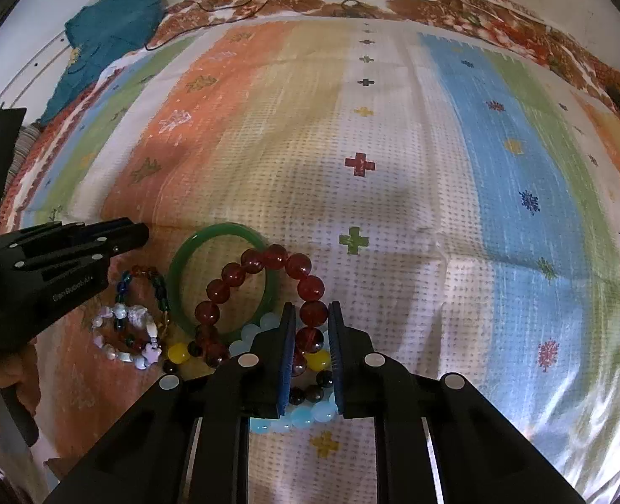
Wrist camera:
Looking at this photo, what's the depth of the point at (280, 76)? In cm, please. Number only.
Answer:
22.4
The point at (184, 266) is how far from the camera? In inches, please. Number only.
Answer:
6.2
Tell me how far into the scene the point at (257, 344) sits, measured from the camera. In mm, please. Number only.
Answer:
89
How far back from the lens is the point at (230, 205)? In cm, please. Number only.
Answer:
16.5
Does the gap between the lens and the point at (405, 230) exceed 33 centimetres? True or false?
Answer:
False
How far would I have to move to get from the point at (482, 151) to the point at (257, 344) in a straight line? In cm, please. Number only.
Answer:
21.1
